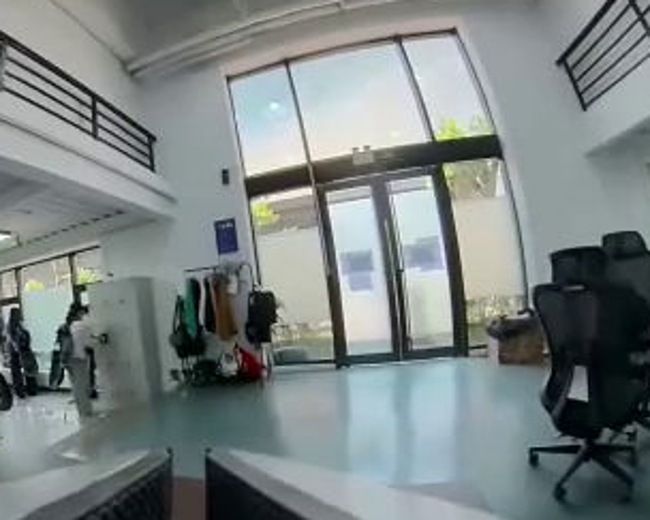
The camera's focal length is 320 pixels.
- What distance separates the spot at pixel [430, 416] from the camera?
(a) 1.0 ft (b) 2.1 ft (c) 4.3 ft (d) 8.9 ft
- d
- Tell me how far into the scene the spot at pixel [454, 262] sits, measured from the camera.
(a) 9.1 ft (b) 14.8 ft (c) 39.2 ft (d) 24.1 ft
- b
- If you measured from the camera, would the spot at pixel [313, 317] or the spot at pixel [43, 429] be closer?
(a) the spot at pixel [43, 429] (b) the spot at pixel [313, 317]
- a
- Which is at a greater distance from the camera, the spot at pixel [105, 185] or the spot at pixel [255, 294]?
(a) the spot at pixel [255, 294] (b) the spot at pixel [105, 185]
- a
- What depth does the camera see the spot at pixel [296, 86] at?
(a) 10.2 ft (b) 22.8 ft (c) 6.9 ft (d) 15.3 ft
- d
